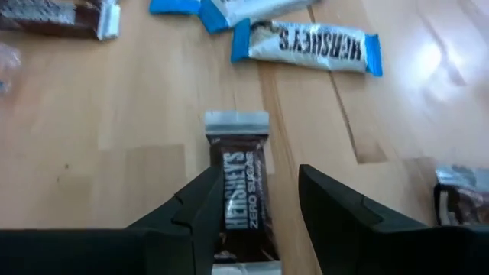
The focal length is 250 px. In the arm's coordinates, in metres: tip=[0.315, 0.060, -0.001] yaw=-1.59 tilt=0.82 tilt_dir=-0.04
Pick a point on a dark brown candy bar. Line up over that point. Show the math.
Dark brown candy bar: at (241, 200)
Where the gripper would land: (266, 181)
Gap right in the image ≈ -0.011 m
Gap up in the image ≈ -0.009 m
Image right, in the arm's axes = (cos(yaw), sin(yaw)) = (cos(-1.59), sin(-1.59)) = (-0.019, -1.000)
Image up, in the arm's axes = (-sin(yaw), cos(yaw)) = (1.000, -0.019)
Move = gap right · image right + gap up · image up = -0.011 · (-0.019, -1.000) + (-0.009) · (1.000, -0.019) = (-0.009, 0.011) m
Target = tip + move = (0.315, 0.060) + (-0.009, 0.011) = (0.306, 0.071) m
Distance to move = √((-0.009)² + 0.011²) = 0.014 m
Lined up to begin with (within 0.02 m)? 0.014 < 0.02, so yes
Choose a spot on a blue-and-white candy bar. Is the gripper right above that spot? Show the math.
Blue-and-white candy bar: at (307, 45)
Where the gripper would land: (266, 181)
Gap right in the image ≈ 0.026 m
Gap up in the image ≈ 0.078 m
Image right, in the arm's axes = (cos(yaw), sin(yaw)) = (cos(-1.59), sin(-1.59)) = (-0.019, -1.000)
Image up, in the arm's axes = (-sin(yaw), cos(yaw)) = (1.000, -0.019)
Move = gap right · image right + gap up · image up = 0.026 · (-0.019, -1.000) + 0.078 · (1.000, -0.019) = (0.078, -0.027) m
Target = tip + move = (0.315, 0.060) + (0.078, -0.027) = (0.393, 0.033) m
Distance to move = √(0.078² + (-0.027)²) = 0.083 m
Lined up (within 0.02 m)? 0.083 ≥ 0.02, so no
